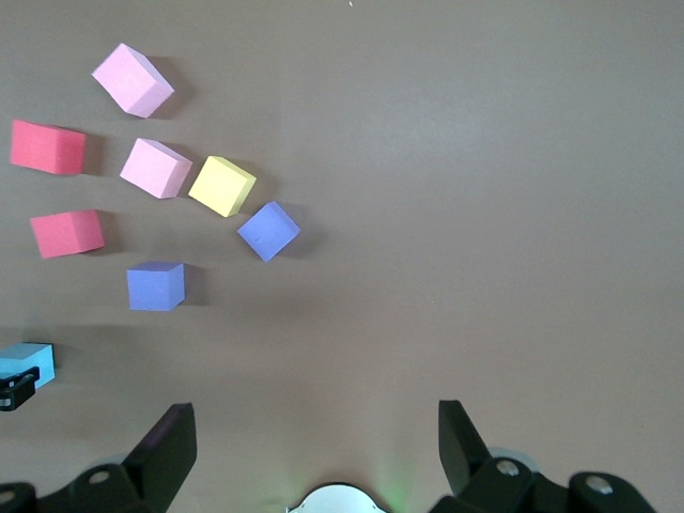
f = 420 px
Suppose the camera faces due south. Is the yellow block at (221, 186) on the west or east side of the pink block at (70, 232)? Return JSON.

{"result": "west"}

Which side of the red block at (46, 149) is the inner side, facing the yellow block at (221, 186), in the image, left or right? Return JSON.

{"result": "right"}

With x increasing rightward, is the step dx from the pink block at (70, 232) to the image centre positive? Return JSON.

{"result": "yes"}

